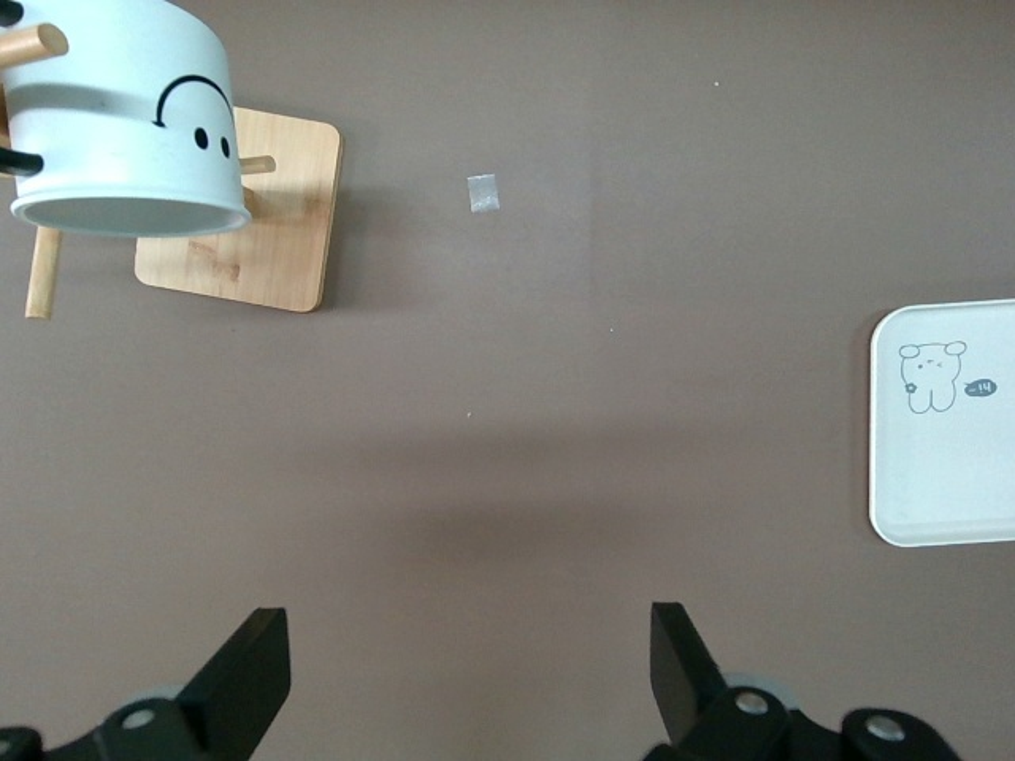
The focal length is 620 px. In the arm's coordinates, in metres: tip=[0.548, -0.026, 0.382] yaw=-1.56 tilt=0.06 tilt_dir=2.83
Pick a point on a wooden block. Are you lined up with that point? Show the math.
Wooden block: at (270, 262)
Spot straight below the gripper: (509, 393)
Offset right in the image ≈ -0.202 m
Offset up in the image ≈ 0.119 m
Image right, in the arm's axes = (cos(yaw), sin(yaw)) = (cos(-1.56), sin(-1.56)) = (0.011, -1.000)
Image up, in the arm's axes = (-sin(yaw), cos(yaw)) = (1.000, 0.011)
Move = offset right × image right + offset up × image up = -0.202 × (0.011, -1.000) + 0.119 × (1.000, 0.011) = (0.117, 0.203) m
Goal = tip + move = (0.548, -0.026) + (0.117, 0.203) = (0.665, 0.177) m
Distance to move = √(0.117² + 0.203²) = 0.234 m
Lined up (within 0.02 m)? 0.234 ≥ 0.02, so no
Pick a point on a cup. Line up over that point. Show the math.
Cup: at (124, 122)
Spot straight below the gripper: (509, 393)
Offset right in the image ≈ -0.145 m
Offset up in the image ≈ 0.159 m
Image right, in the arm's axes = (cos(yaw), sin(yaw)) = (cos(-1.56), sin(-1.56)) = (0.011, -1.000)
Image up, in the arm's axes = (-sin(yaw), cos(yaw)) = (1.000, 0.011)
Move = offset right × image right + offset up × image up = -0.145 × (0.011, -1.000) + 0.159 × (1.000, 0.011) = (0.157, 0.147) m
Goal = tip + move = (0.548, -0.026) + (0.157, 0.147) = (0.705, 0.121) m
Distance to move = √(0.157² + 0.147²) = 0.215 m
Lined up already (within 0.02 m)? 0.215 ≥ 0.02, so no
